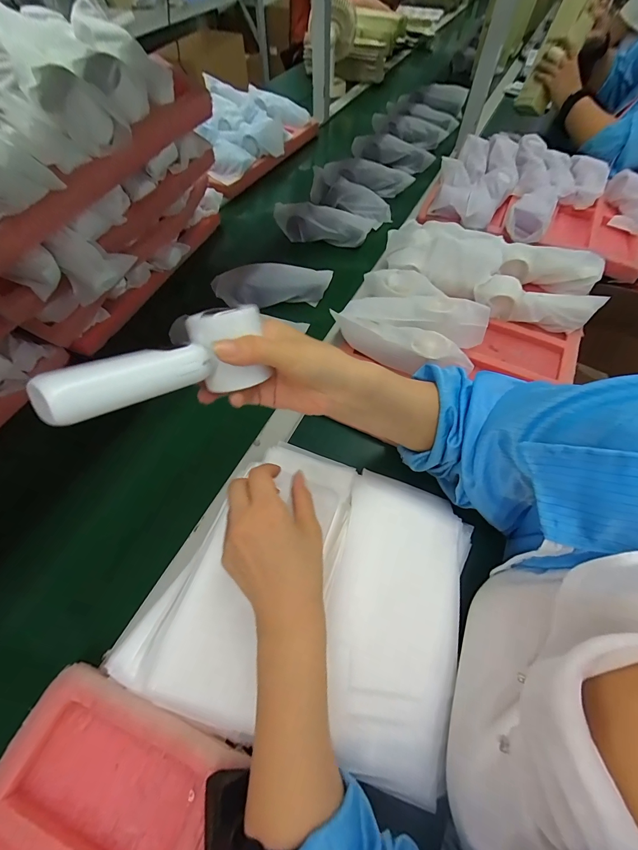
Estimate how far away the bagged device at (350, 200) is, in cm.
73.3
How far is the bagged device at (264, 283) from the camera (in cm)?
58.6
